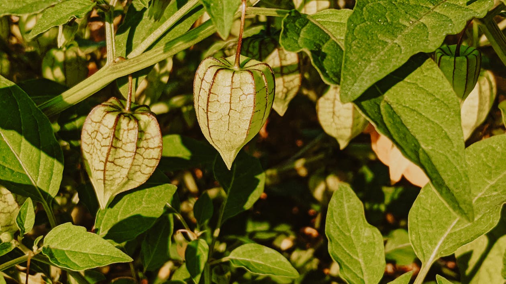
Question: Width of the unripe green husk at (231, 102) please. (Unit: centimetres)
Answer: About 2.6 centimetres, judging by the image.

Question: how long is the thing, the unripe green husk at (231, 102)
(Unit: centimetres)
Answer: It's about 3.7 centimetres long.

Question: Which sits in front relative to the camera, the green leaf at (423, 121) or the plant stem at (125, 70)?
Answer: Going with the green leaf.

